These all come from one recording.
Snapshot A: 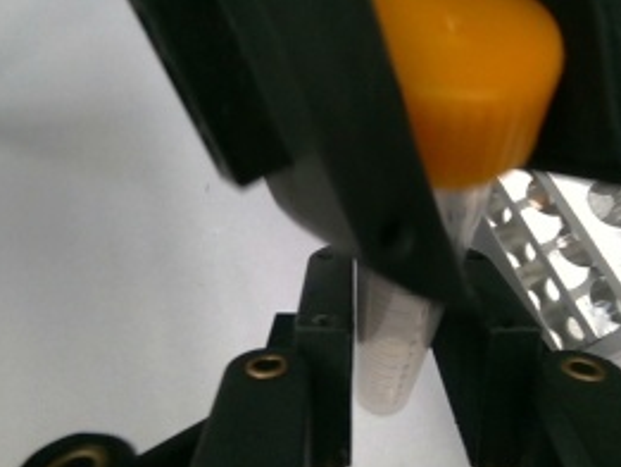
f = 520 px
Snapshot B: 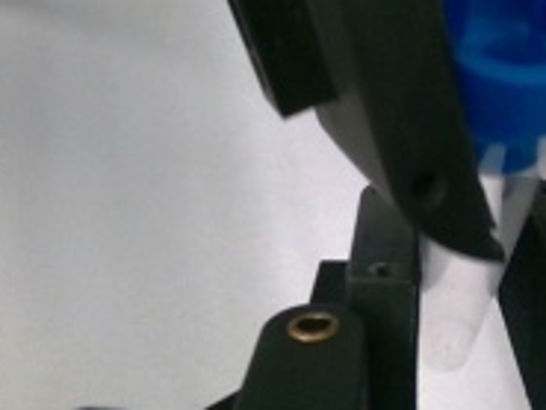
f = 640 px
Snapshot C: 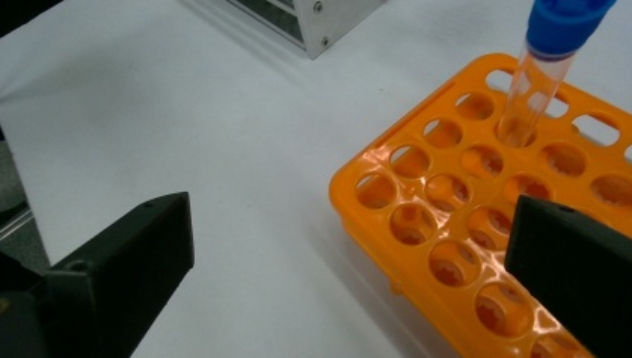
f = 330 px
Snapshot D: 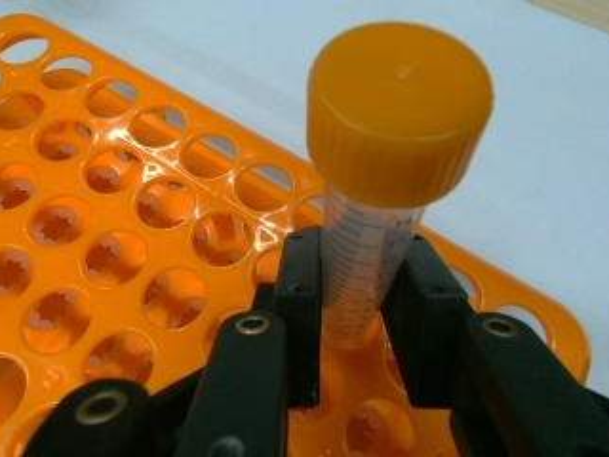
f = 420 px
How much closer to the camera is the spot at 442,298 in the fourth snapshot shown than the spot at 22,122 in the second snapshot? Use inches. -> 8.0 inches
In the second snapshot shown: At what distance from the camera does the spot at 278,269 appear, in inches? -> about 8.8 inches
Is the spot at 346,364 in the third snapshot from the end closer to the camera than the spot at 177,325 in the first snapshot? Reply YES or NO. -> YES
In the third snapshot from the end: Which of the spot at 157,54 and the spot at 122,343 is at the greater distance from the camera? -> the spot at 157,54
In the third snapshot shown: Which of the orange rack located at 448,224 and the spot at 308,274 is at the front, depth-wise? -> the orange rack located at 448,224
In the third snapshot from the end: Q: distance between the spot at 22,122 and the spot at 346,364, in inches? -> about 9.4 inches
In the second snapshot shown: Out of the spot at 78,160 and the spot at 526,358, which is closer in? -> the spot at 526,358
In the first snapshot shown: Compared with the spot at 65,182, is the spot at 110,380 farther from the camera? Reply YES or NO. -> NO
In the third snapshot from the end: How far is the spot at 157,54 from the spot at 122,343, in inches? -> about 4.6 inches
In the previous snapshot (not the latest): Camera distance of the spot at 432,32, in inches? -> about 10.2 inches
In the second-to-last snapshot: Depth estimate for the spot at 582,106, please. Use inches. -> about 5.9 inches
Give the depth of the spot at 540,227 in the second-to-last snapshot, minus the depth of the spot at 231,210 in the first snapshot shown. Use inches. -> -7.1 inches
